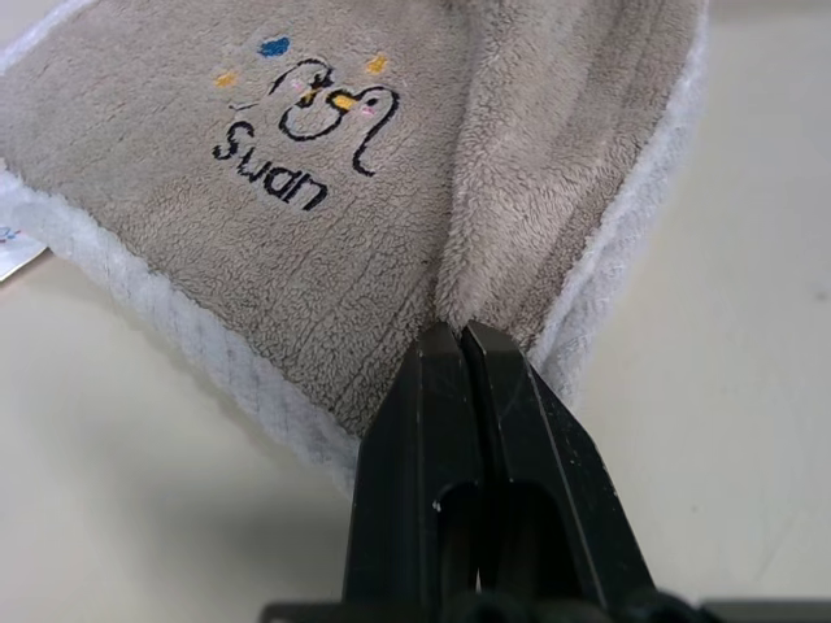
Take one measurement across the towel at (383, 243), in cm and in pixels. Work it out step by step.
Real span ≈ 14.5 cm
Opposite edges: (47, 243), (635, 243)
Span in the image = 635 - 47 = 588 px
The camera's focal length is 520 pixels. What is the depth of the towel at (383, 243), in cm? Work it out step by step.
Distance from the camera = focal length * real span / span in the image = 520 * 14.5 / 588 = 12.8 cm
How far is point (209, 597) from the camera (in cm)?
10.0
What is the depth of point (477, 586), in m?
0.067
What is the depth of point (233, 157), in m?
0.128
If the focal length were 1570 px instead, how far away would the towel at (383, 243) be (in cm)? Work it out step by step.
Distance from the camera = focal length * real span / span in the image = 1570 * 14.5 / 588 = 38.7 cm
